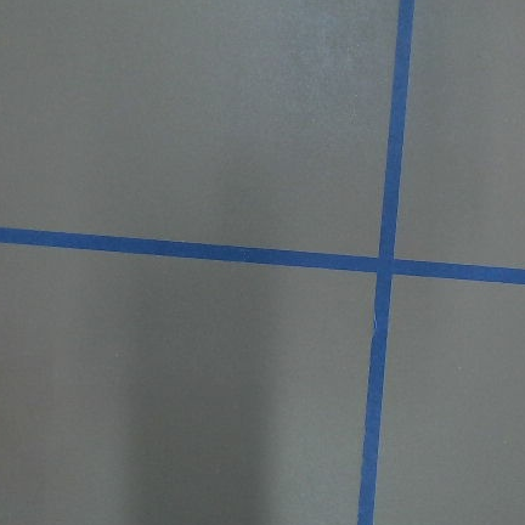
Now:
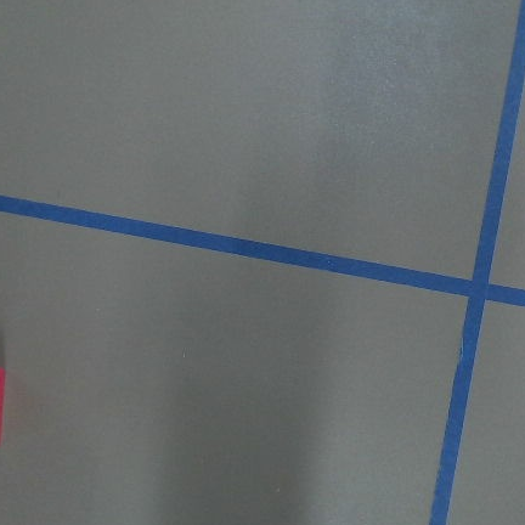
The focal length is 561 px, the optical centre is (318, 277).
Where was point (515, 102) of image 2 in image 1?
[403, 91]
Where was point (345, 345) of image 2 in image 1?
[268, 330]
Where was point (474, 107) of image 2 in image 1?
[366, 98]
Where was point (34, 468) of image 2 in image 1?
out of view
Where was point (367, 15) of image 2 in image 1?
[259, 20]
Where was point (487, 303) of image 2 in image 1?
[395, 277]
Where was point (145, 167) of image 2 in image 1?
[62, 181]
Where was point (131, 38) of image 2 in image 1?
[38, 60]
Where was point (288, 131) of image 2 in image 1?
[196, 136]
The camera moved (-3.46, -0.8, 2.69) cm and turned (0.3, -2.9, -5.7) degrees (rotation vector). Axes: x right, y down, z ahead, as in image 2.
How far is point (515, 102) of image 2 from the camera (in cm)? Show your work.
Match in image 1: (403, 91)
Lens distortion: small
Corrected for the turn = (403, 91) rotated by (-0.3, 2.9, 5.7) degrees = (450, 103)
Parallax in x = 450 - 515 = -65 px
Pixels from centre = 450 - 318 = 132 px
Depth = (focal length × move right - pixels from centre × move ahead) / parallax = (561 × (-3.46) - 132 × 2.69) / (-65) = (-1941.06 - 355.08) / (-65) = -2296.14 / (-65) = 35.3 cm
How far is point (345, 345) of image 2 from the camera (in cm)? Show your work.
Match in image 1: (268, 330)
Lens distortion: small
Corrected for the turn = (268, 330) rotated by (-0.3, 2.9, 5.7) degrees = (291, 329)
Parallax in x = 291 - 345 = -54 px
Pixels from centre = 291 - 318 = -27 px
Depth = (focal length × move right - pixels from centre × move ahead) / parallax = (561 × (-3.46) - (-27) × 2.69) / (-54) = (-1941.06 - (-72.63)) / (-54) = -1868.43 / (-54) = 34.6 cm
